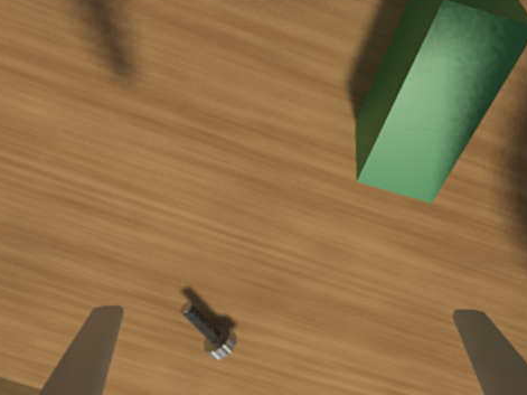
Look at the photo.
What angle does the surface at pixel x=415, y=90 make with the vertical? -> 90°.
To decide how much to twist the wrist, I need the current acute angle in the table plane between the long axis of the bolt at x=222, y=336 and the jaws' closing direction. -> 55°.
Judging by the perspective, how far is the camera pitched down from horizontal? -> 51°.
